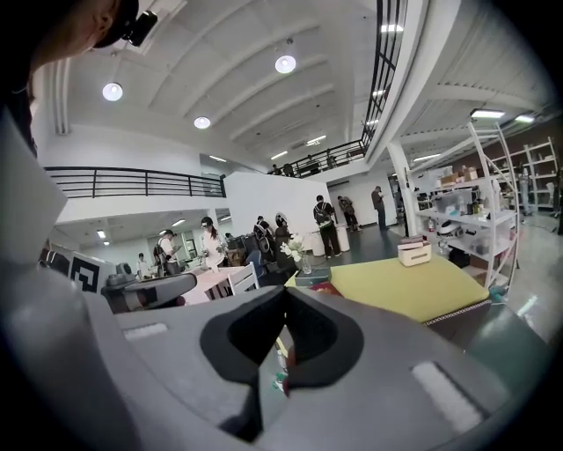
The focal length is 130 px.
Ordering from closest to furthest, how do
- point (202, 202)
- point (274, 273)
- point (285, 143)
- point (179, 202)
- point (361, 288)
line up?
1. point (361, 288)
2. point (274, 273)
3. point (179, 202)
4. point (202, 202)
5. point (285, 143)

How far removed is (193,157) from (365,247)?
264.33 inches

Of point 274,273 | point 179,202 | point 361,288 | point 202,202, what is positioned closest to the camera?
point 361,288

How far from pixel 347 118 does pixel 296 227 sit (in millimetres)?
5510

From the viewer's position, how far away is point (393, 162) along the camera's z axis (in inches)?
92.26

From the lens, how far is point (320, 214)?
3.066m

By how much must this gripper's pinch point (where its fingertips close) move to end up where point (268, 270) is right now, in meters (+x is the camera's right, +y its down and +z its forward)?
(-0.265, 0.755, 1.990)

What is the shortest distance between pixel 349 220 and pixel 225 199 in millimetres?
5420

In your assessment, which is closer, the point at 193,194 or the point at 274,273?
the point at 274,273

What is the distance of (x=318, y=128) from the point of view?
6549 millimetres

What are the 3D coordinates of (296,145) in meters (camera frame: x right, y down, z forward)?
(0.684, -4.851, 7.785)

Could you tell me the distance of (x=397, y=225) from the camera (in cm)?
419.1

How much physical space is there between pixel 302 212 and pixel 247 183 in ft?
7.568

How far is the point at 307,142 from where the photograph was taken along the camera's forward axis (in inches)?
294.22

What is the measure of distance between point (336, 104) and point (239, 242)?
7458 millimetres

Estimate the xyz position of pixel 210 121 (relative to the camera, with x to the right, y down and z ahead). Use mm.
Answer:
(-3208, -4328, 4451)

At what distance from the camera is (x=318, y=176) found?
5.091 metres

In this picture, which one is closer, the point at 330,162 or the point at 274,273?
the point at 274,273

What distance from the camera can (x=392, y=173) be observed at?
4.873 metres

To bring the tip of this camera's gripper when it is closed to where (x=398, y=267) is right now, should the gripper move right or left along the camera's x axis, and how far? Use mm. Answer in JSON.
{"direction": "right", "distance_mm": 777}

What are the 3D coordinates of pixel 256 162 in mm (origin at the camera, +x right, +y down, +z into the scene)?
(-1765, -3625, 7625)

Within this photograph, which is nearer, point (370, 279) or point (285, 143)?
point (370, 279)

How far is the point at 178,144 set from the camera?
3744 millimetres

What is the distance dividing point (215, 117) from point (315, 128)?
17.071ft

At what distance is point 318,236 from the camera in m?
3.510

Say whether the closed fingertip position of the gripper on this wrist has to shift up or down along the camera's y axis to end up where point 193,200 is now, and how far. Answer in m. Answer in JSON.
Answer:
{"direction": "up", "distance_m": 0.764}

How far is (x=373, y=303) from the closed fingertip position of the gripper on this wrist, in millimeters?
689
